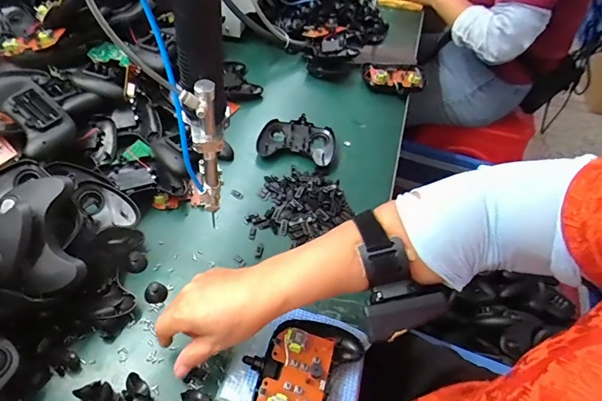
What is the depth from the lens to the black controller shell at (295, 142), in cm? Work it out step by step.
Edges: (258, 136), (336, 150)
Physical size across the view ≈ 12.9 cm
Size in pixels = √((336 − 258)² + (150 − 136)²) = 79 px
Focal length ≈ 390 px
Distance from the camera = focal length × physical size ÷ size in pixels = 390 × 12.9 ÷ 79 = 63.7 cm
